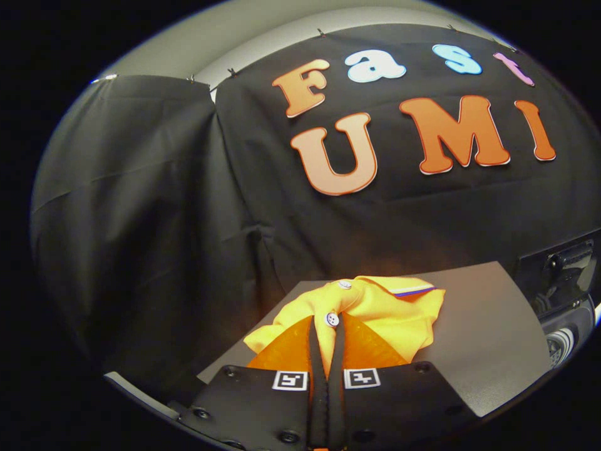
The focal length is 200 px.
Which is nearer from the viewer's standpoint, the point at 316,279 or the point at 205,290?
the point at 205,290

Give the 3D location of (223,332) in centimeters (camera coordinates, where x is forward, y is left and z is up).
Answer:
(64.3, 32.2, -47.3)

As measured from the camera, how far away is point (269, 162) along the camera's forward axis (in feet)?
2.54

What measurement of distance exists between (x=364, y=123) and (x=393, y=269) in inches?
24.75

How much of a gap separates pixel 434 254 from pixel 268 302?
27.62 inches

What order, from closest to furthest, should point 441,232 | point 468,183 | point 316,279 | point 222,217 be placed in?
point 468,183, point 441,232, point 222,217, point 316,279

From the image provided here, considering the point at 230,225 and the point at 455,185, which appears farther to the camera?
the point at 230,225

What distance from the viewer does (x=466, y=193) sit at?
0.50 metres

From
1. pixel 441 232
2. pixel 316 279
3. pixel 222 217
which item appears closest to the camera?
pixel 441 232

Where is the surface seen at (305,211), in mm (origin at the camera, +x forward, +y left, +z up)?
(784, -20, 63)

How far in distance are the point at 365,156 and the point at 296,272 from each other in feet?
1.97

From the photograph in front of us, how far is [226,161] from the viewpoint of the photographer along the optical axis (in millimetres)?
761

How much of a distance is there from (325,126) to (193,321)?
942mm

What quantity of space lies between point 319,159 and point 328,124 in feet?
0.51

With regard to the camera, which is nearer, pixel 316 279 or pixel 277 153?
pixel 277 153

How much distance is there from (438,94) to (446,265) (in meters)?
0.74

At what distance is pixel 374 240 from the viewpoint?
70.1 cm

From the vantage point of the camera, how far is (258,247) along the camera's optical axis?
0.82 meters

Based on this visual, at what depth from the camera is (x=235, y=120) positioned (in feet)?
2.46

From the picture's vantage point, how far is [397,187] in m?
0.61

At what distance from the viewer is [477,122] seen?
0.39m

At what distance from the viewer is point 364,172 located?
640mm

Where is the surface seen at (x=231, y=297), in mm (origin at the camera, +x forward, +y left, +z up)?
(699, 274, -311)
